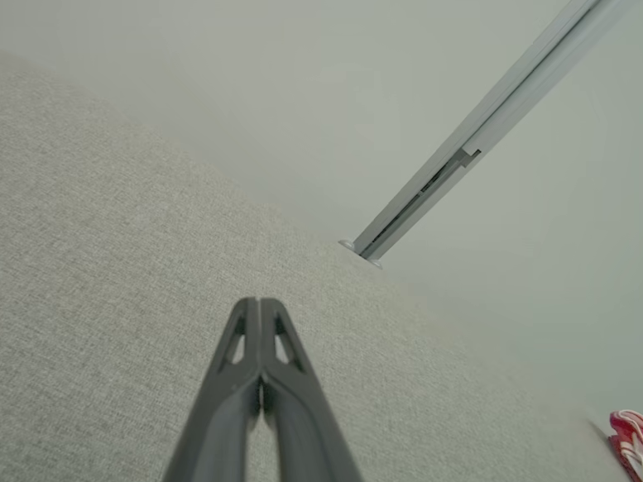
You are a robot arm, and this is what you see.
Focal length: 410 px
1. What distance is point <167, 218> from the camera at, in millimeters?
About 276 millimetres.
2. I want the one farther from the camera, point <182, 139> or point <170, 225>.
Point <182, 139>.
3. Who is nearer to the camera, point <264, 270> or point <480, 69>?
Point <264, 270>.
